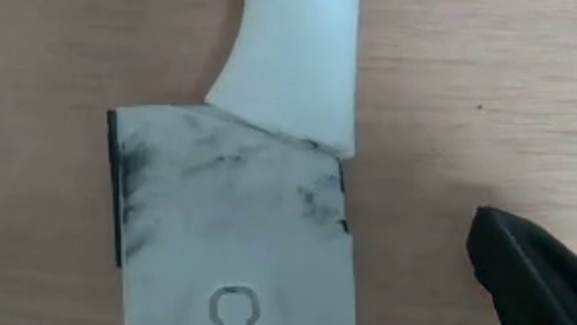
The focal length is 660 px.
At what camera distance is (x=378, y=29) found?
162 mm

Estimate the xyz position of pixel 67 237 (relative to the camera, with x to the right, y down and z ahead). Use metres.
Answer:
(-0.050, 0.017, 0.141)

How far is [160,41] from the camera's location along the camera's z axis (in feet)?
0.508

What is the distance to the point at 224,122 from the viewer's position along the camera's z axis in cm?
12.7

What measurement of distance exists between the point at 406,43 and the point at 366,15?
11 mm

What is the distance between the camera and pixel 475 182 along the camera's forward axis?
6.17 inches

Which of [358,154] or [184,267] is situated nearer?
[184,267]

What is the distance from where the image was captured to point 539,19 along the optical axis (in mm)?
169

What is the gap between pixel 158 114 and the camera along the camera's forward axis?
4.76 inches

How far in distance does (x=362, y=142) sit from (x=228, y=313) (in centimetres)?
5.5

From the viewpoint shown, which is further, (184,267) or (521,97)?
(521,97)

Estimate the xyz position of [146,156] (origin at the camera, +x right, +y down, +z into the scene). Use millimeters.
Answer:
(-26, -1, 117)

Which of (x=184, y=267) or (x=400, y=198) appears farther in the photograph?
(x=400, y=198)

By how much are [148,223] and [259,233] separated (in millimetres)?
22

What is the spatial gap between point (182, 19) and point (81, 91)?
0.029 metres

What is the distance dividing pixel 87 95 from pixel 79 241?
1.34 inches

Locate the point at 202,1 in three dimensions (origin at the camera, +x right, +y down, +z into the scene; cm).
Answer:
(-2.1, -3.8, 15.8)

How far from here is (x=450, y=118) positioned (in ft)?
0.524

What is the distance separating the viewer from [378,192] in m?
0.152

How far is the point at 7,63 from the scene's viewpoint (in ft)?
0.488
